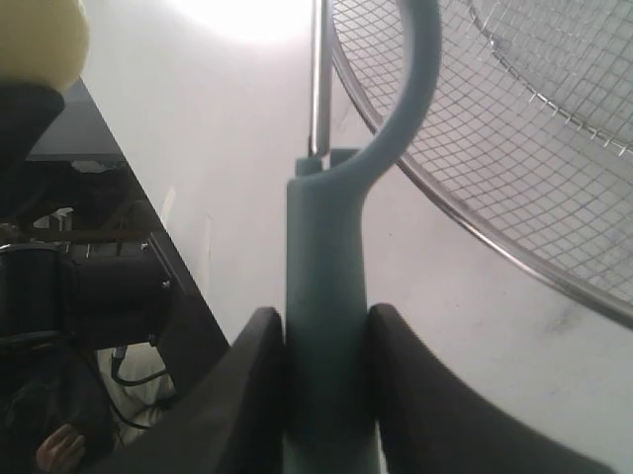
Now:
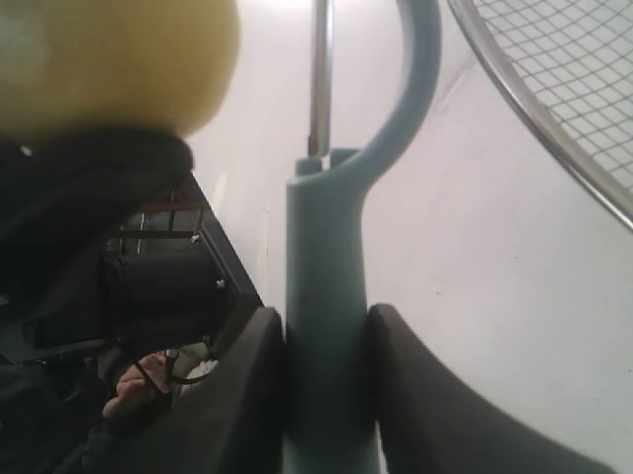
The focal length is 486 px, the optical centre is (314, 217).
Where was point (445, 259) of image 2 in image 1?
hidden
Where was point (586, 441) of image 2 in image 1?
hidden
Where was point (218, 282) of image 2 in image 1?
[164, 283]
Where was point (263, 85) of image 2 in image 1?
[211, 110]
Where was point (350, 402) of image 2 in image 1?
on the gripper
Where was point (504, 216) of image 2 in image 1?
[386, 208]
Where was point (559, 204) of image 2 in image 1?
[419, 197]
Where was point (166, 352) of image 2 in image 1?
[113, 351]
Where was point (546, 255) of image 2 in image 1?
[411, 234]
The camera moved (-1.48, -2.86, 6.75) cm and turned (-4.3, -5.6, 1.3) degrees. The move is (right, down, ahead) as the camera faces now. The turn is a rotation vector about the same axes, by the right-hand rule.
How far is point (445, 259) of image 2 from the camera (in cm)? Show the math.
Match in image 1: hidden, so can't triangulate
Depth by eye ≈ 25.4 cm
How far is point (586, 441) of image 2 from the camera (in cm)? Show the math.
Match in image 1: hidden, so can't triangulate
Depth by eye ≈ 19.5 cm
